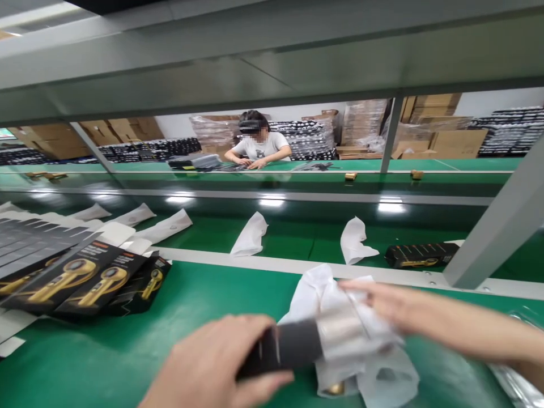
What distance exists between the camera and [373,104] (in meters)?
4.002

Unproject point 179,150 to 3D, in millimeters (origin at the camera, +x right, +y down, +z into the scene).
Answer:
(-2528, -2003, 5527)

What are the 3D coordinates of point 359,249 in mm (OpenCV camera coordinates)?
(192, 133, 368)

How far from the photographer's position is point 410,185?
0.807 m

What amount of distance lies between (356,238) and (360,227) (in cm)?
4.2

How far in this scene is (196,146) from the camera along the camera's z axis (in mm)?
5628

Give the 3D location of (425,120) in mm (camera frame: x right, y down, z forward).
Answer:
(2921, -2141, 2896)

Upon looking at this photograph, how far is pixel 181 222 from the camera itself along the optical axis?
1.997 feet

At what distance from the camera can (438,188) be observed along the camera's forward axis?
732 mm

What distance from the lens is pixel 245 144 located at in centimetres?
147.7

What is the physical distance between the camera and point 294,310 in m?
0.274

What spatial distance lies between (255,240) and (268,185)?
52.81 inches

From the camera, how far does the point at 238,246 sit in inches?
17.55

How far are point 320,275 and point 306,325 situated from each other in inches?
5.76

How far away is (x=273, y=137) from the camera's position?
1385mm
